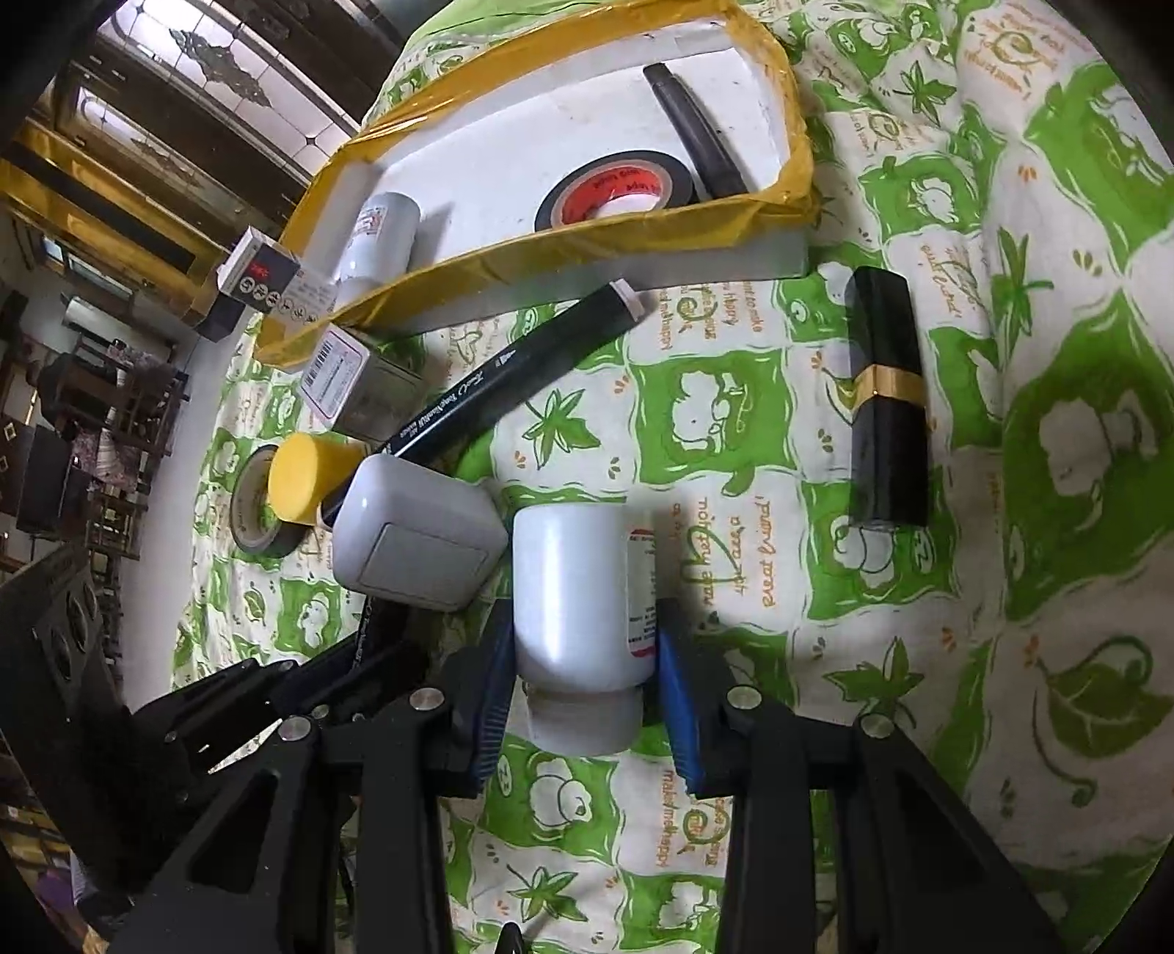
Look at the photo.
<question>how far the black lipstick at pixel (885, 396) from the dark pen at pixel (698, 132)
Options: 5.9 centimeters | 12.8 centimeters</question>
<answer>12.8 centimeters</answer>
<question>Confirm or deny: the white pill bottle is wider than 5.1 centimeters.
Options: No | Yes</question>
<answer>No</answer>
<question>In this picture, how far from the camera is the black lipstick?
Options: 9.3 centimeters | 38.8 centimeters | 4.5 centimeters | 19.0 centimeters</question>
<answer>9.3 centimeters</answer>
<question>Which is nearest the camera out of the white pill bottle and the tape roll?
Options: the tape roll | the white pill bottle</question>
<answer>the white pill bottle</answer>
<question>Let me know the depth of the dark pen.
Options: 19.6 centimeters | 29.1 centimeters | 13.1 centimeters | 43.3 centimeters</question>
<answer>13.1 centimeters</answer>
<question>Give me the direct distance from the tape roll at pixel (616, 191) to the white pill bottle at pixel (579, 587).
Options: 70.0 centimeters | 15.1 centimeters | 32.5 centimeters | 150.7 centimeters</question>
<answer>15.1 centimeters</answer>
